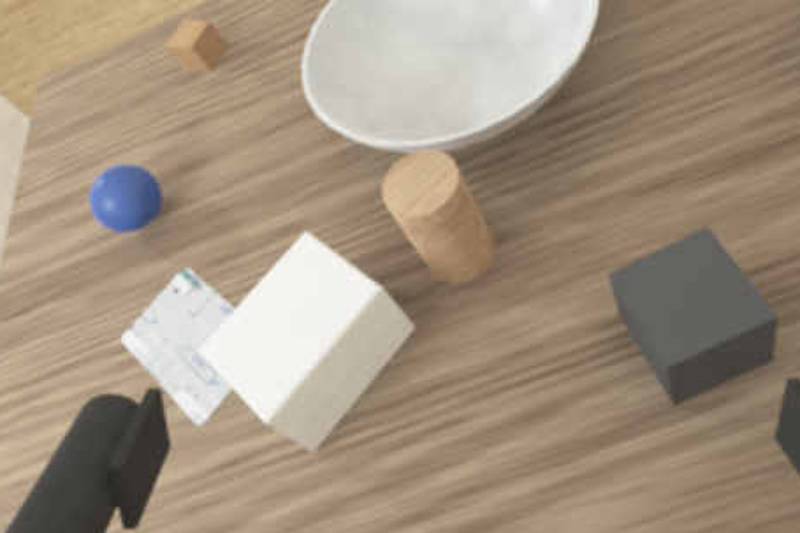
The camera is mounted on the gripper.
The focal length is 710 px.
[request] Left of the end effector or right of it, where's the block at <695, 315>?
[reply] right
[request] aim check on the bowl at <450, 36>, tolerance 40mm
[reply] yes
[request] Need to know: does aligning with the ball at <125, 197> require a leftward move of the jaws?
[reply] yes
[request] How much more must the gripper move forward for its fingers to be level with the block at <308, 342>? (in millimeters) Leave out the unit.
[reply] 157
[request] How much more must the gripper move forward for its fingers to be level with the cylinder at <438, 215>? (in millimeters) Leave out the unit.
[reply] 175
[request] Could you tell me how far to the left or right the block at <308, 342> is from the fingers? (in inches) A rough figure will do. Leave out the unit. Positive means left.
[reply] +2
